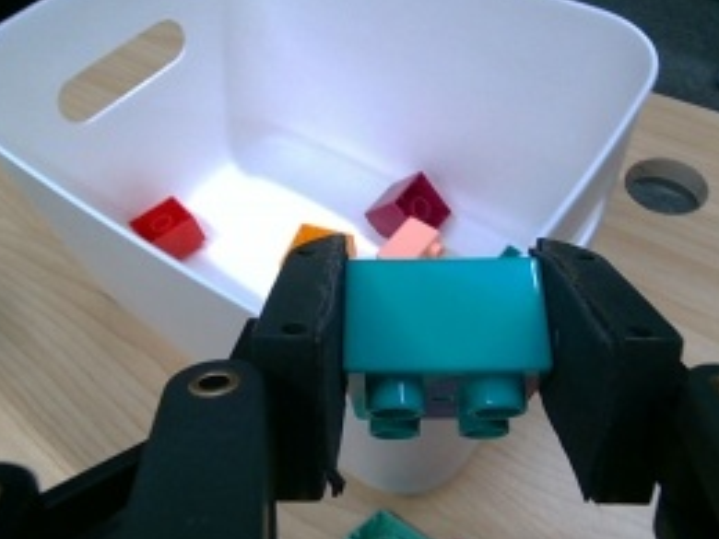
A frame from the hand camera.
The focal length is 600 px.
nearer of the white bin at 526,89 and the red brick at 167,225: The white bin
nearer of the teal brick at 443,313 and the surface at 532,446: The teal brick at 443,313
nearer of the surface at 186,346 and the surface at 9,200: The surface at 186,346
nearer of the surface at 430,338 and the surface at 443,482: The surface at 430,338
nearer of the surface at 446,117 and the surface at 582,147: The surface at 582,147
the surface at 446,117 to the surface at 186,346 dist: 18.0 centimetres
